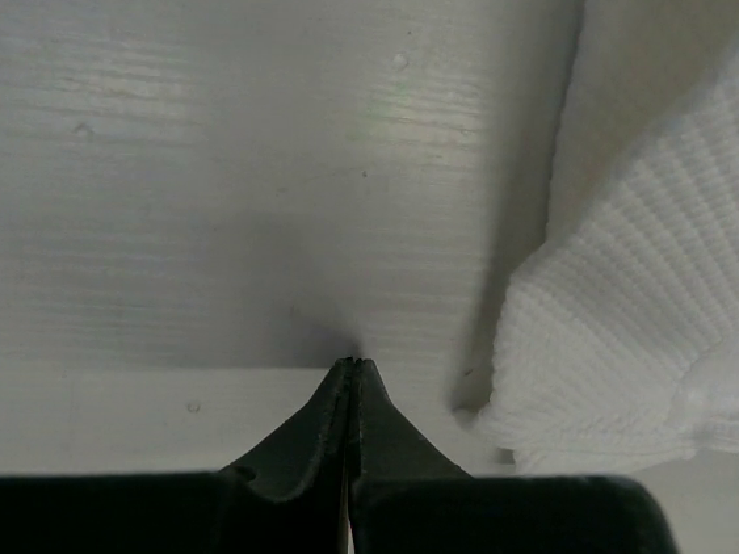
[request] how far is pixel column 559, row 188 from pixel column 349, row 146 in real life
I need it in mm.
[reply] Roughly 52 mm.
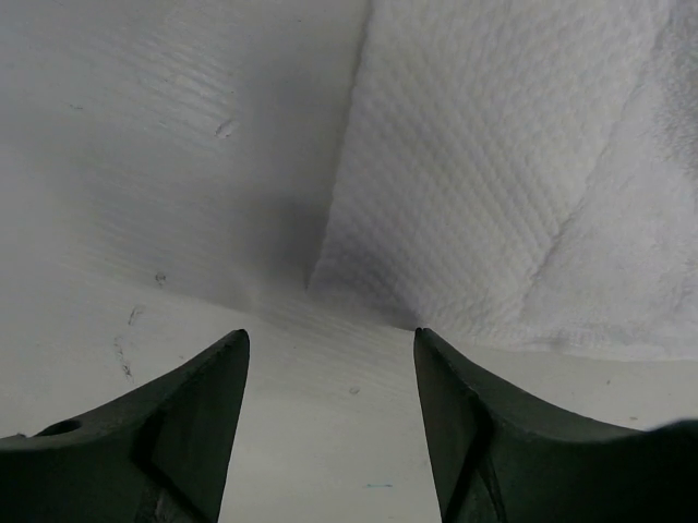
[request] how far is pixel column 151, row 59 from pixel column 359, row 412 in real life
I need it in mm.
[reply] Roughly 157 mm.
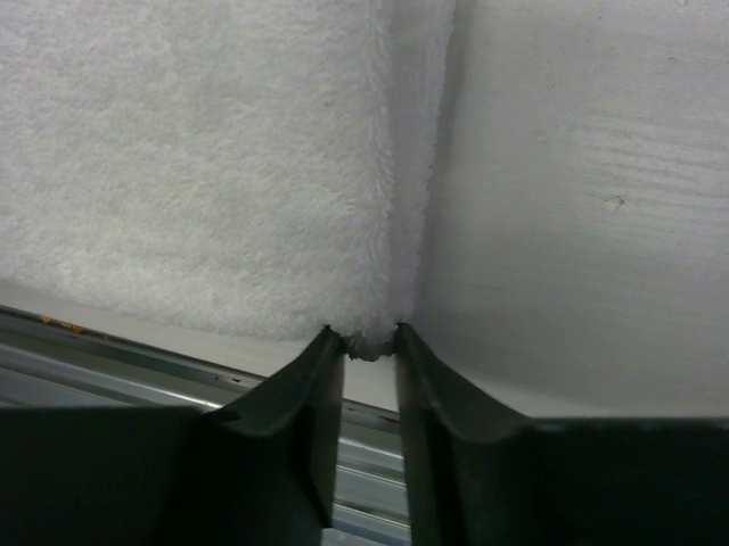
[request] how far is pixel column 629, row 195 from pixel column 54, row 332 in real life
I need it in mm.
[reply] Roughly 251 mm.
